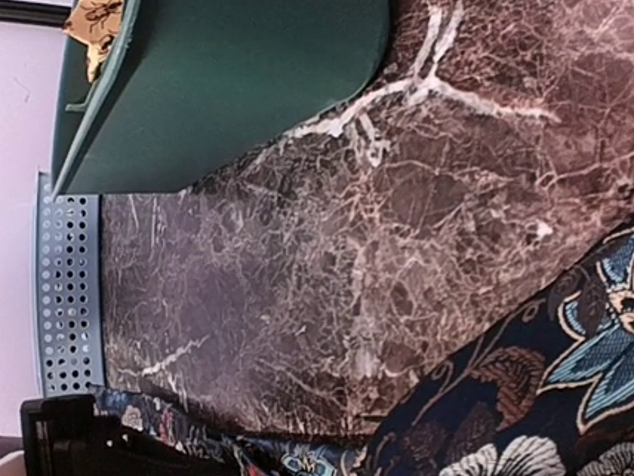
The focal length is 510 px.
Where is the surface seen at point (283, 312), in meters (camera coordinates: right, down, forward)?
(-0.014, 0.030, 0.207)

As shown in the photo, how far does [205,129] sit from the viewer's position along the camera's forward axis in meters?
0.183

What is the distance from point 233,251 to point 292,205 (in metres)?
0.059

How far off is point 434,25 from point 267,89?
0.177 ft

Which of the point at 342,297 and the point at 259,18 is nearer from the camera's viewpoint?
the point at 259,18

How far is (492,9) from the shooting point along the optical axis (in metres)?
0.122

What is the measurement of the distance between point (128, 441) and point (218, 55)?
0.674 feet

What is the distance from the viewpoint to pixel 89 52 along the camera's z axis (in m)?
0.242

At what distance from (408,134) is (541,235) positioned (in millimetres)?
55

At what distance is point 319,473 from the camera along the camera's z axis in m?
0.171

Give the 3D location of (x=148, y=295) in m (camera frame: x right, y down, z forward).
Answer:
(-0.133, 0.044, 0.385)

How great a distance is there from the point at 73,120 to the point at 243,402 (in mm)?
203

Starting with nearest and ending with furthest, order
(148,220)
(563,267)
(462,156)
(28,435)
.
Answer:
(563,267) < (462,156) < (28,435) < (148,220)

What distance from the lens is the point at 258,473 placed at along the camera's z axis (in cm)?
20.1

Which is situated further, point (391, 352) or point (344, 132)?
point (344, 132)

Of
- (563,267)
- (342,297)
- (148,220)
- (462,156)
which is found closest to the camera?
(563,267)

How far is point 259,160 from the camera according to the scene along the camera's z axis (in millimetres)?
230

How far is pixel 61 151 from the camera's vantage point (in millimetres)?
290

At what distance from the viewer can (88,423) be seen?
0.239 metres

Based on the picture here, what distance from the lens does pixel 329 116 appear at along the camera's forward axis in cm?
18.4

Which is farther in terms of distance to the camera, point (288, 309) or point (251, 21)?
point (288, 309)

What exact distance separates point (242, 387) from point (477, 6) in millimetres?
196

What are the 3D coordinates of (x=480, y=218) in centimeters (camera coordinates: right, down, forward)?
(4.2, -0.5, 12.5)
